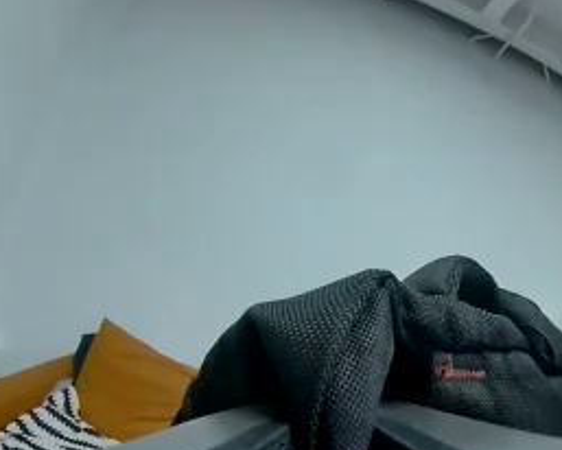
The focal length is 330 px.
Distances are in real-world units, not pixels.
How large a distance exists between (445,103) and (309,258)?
0.916m

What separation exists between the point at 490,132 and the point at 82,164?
1785 mm

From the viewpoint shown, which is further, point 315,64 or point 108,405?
point 315,64

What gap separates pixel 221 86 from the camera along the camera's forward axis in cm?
133.1

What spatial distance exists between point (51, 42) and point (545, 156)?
7.464ft

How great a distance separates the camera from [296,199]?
4.171 ft

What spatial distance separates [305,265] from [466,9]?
1351 millimetres

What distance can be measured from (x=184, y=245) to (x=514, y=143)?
1521 millimetres

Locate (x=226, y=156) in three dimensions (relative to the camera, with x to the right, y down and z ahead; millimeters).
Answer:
(-218, -271, 1297)

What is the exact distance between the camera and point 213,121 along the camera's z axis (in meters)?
1.314

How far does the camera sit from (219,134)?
1308 mm

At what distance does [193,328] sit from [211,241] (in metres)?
0.339

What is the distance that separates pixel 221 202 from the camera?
1.276 meters

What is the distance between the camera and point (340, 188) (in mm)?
1273

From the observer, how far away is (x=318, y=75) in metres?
1.330

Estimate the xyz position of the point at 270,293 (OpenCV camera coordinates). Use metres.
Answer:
(-0.044, 0.259, 1.232)

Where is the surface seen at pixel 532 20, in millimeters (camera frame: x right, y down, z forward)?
(1164, -1008, 1157)

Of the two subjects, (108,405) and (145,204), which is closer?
(108,405)

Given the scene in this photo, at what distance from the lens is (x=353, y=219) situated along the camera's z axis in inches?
49.51

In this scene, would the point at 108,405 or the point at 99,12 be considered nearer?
the point at 108,405

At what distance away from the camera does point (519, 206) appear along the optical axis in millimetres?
1246
